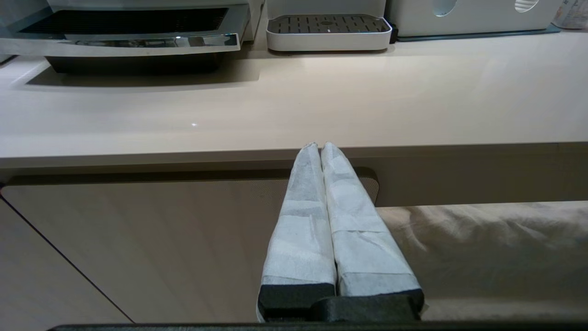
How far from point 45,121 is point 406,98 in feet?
1.374

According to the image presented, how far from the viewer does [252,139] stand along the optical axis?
30.0cm

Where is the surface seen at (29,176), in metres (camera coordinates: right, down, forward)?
(-0.284, 0.009, 0.312)

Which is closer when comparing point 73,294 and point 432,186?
point 432,186

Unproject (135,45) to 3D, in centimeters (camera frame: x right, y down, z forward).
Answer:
(-19.1, -14.6, 35.0)

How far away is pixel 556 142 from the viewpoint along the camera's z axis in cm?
29.6

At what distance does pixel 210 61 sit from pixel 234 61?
47 mm

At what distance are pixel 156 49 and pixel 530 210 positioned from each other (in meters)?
0.764

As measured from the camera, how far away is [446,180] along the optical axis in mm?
331

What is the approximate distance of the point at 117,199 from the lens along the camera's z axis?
325mm

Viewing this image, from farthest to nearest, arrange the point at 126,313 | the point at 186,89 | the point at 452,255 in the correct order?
the point at 452,255
the point at 126,313
the point at 186,89

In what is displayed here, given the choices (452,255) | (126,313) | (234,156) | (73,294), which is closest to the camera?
(234,156)

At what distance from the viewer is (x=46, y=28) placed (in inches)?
15.03

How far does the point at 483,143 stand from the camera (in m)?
0.294

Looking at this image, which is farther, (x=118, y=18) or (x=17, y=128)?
(x=118, y=18)

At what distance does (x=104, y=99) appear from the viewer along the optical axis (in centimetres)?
36.2

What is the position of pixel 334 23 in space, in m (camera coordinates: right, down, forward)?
(0.061, -0.231, 0.474)

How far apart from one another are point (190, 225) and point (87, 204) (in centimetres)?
11.4

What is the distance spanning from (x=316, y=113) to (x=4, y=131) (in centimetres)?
33.9

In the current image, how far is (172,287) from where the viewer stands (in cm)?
46.9

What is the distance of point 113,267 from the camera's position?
0.422 meters

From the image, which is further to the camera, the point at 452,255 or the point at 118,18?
the point at 452,255

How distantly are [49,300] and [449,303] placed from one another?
2.563ft
